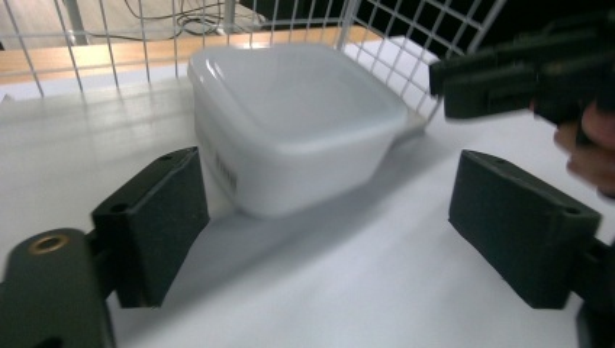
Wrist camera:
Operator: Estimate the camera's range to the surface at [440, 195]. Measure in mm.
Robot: 279mm.
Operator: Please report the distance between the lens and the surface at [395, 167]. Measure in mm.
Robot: 291mm.
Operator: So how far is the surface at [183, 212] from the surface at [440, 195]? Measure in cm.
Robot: 24.7cm.
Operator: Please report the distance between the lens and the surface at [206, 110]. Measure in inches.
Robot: 7.0in.
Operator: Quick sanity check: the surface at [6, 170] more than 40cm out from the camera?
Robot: No.
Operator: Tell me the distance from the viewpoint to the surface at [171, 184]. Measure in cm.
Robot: 7.7cm.
